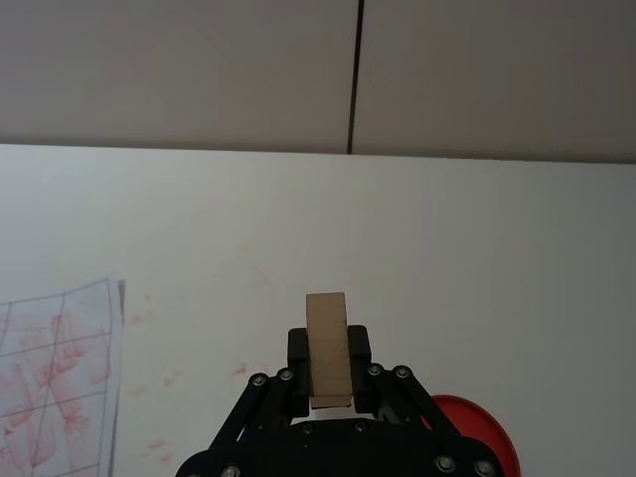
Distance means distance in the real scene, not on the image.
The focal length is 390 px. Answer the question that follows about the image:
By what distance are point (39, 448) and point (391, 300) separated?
0.221 m

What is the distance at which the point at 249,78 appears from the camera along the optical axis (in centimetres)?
31.6

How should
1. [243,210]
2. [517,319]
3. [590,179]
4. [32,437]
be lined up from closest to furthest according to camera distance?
1. [32,437]
2. [517,319]
3. [243,210]
4. [590,179]

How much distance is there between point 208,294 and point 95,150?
200 millimetres

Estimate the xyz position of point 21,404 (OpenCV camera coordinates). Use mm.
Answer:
(-170, 96, 223)

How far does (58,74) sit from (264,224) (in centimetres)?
21.6

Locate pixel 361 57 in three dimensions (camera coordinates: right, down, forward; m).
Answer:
(0.034, -0.139, 0.298)

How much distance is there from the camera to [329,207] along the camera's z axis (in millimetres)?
318

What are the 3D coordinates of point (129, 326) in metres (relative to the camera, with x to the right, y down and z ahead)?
(-0.122, 0.057, 0.254)

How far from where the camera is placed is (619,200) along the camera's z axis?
329 mm

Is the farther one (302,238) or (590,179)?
(590,179)

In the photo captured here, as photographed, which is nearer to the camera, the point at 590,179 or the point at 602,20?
the point at 602,20

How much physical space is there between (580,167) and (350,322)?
0.262m

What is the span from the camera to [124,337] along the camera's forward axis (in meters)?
0.249

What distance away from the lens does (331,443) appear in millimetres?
108

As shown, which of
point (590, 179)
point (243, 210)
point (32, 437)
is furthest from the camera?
point (590, 179)

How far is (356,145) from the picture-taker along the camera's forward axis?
0.358 meters

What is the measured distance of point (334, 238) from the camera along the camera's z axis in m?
0.300

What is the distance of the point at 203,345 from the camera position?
248 mm

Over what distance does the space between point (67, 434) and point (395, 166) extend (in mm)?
300

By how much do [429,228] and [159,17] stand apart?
257 millimetres

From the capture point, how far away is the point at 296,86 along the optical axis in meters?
0.319
